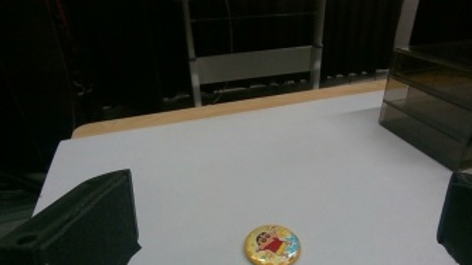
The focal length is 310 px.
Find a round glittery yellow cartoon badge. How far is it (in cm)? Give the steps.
Location: (271, 241)
Endpoints: (245, 247), (299, 247)
Span in the image = 299 − 245 = 54 px
Actual span ≈ 4.2 cm
Depth = focal length × actual span ÷ span in the image = 310 × 4.2 ÷ 54 = 24.1 cm
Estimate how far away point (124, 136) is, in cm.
42.2
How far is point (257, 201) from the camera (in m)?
0.297
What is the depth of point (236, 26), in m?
2.079
